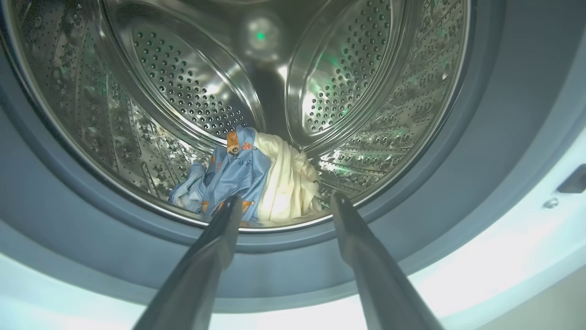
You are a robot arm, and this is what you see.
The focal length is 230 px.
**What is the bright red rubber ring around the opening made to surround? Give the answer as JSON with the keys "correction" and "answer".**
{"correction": "The ring around the opening is grey-blue, not bright red", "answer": "the opening of the metal drum"}

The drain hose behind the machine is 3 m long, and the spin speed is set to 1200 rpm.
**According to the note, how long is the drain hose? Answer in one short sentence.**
The drain hose is 3 m long.

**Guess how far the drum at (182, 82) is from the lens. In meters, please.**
0.351

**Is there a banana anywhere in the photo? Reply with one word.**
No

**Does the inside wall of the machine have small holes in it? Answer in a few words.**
Yes, many small holes.

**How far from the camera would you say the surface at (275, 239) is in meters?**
0.237

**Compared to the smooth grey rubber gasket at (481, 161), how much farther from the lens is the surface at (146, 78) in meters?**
0.191

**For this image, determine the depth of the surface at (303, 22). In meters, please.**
0.355

